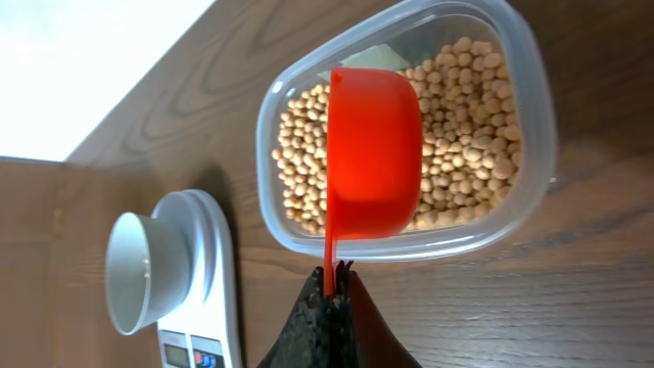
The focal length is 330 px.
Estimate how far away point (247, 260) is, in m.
0.339
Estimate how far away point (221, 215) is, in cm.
35.3
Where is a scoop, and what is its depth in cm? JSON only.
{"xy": [375, 122], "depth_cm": 9.8}
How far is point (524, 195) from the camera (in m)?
0.121
